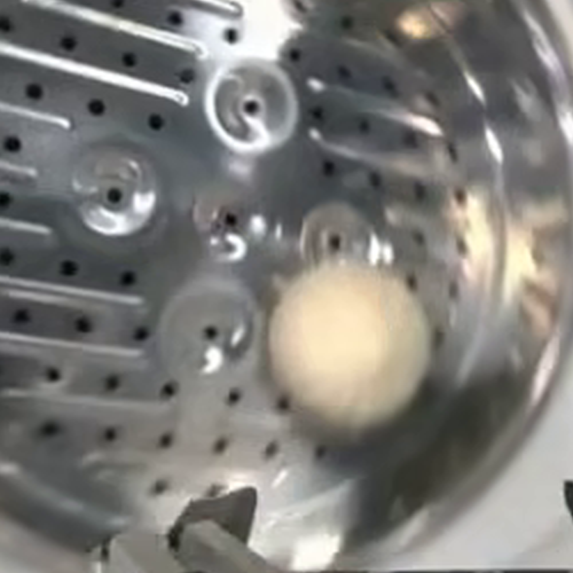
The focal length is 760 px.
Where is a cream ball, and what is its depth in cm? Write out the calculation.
Pixel: (347, 344)
Endpoints: (270, 315), (421, 376)
Size in the image = sqrt((421 - 270)^2 + (376 - 315)^2) = 163 px
Real size: about 7.2 cm
Depth = focal length * real size / size in the image = 760 * 7.2 / 163 = 33.6 cm
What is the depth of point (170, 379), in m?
0.34
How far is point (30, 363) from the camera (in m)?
0.32
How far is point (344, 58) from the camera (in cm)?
35.4
